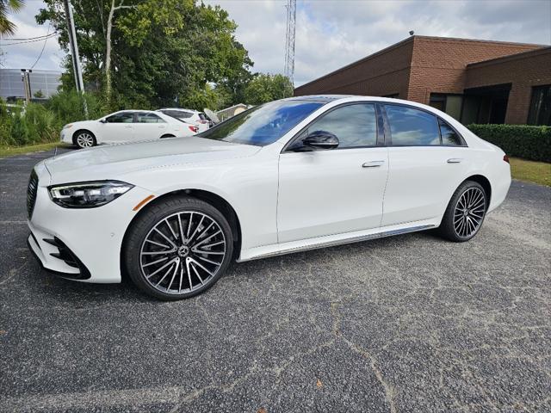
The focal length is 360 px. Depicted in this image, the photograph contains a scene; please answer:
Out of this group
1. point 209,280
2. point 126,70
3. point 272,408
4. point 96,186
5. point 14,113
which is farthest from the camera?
point 126,70

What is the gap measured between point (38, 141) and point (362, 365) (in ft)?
49.9

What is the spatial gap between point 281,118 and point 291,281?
1502 millimetres

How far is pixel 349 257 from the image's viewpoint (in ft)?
11.9

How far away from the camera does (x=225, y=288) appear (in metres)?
2.92

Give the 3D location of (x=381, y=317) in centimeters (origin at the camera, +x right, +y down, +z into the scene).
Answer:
(76, 80, 256)

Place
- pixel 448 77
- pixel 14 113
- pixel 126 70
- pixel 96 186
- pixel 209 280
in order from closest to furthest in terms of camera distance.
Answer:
pixel 96 186, pixel 209 280, pixel 14 113, pixel 448 77, pixel 126 70

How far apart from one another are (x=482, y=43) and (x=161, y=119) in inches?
638

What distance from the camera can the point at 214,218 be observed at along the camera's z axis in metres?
2.69

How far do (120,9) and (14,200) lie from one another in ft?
63.4

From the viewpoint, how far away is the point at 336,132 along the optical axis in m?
3.25

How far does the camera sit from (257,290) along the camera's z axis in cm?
292

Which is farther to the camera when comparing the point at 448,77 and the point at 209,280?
the point at 448,77

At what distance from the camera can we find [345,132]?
330 centimetres

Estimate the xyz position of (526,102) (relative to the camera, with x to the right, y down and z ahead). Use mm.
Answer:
(10271, -4246, 14641)

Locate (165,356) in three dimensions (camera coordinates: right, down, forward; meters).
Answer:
(-0.64, 0.88, 2.10)

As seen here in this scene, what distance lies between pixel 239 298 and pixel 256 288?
21 centimetres

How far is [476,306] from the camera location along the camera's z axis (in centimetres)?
275

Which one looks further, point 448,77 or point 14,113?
point 448,77

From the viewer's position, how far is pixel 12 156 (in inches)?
400

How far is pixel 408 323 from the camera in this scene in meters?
2.51

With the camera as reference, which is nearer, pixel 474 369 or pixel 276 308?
pixel 474 369

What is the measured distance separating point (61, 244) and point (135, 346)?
85 centimetres
